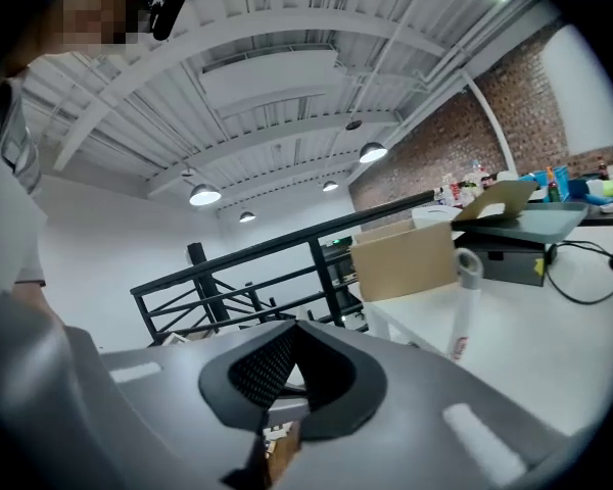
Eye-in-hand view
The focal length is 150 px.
closer one (the spot at [239, 156], the spot at [253, 180]) - The spot at [239, 156]
closer to viewer the spot at [301, 174] vs the spot at [424, 149] - The spot at [424, 149]
the spot at [276, 273] z distance from camera - 5.95 m
camera-to-spot at [295, 134] distance - 2.41 m
